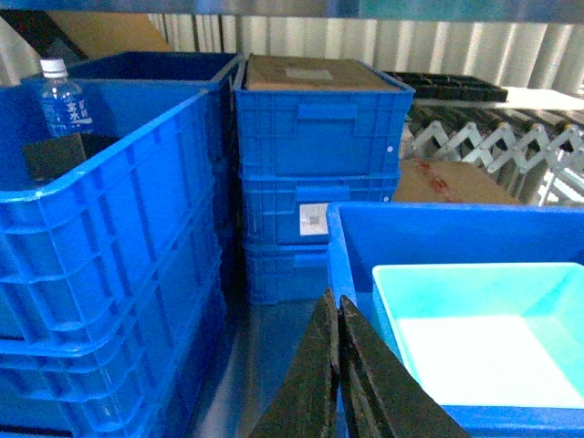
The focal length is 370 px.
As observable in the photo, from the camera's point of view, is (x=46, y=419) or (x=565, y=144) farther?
(x=565, y=144)

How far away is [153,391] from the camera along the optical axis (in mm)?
460

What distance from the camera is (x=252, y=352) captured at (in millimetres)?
730

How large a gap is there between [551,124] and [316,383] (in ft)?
4.664

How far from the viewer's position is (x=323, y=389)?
7.1 cm

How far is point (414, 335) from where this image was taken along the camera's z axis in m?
0.547

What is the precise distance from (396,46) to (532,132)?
2.297 ft

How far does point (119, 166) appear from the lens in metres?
0.356

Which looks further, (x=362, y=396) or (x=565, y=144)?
(x=565, y=144)

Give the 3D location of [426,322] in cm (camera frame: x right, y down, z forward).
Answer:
(19.4, 14.7, 56.8)

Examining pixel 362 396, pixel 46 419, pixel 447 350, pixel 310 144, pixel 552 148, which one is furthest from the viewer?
pixel 552 148

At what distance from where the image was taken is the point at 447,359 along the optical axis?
0.515 meters

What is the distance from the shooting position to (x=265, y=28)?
4.992ft

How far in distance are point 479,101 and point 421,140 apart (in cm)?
28.3

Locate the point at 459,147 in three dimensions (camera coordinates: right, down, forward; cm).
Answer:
(50.3, -25.1, 116.9)

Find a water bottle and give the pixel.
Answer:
(62,97)

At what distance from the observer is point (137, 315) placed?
0.409 metres

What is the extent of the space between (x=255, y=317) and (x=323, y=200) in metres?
0.302
